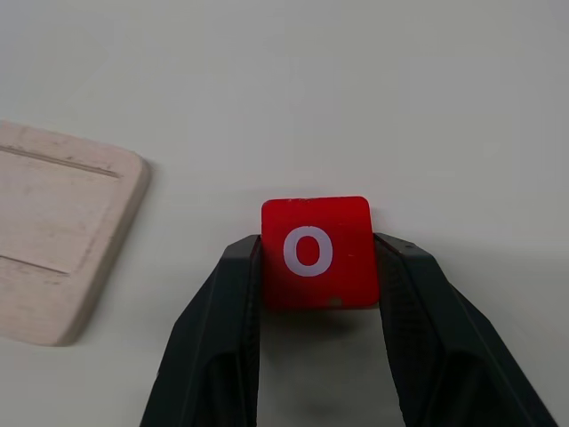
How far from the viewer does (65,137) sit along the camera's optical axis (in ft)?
0.380

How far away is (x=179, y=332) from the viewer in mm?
64

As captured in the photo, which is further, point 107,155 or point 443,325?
point 107,155

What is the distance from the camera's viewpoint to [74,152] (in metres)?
0.114

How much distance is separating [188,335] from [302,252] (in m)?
0.038

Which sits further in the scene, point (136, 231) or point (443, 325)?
point (136, 231)

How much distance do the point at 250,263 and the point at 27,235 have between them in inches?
2.92

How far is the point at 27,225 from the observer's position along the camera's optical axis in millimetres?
105

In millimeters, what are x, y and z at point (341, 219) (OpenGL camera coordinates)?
(17, -2, -94)

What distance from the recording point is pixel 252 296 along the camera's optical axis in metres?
0.071

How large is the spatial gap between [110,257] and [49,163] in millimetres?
40

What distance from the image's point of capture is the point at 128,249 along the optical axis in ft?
0.347

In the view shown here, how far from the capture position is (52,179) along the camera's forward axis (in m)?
0.111

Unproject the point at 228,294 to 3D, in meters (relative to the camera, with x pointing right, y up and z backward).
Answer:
(-0.010, -0.016, -0.068)

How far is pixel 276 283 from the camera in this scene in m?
0.090

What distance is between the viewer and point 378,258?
3.59 inches

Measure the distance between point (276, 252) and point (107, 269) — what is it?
0.051 metres

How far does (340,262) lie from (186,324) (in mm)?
43

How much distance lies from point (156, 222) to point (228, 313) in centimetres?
5.5

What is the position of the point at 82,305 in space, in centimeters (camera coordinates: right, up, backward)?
(-5.4, -2.5, -9.6)
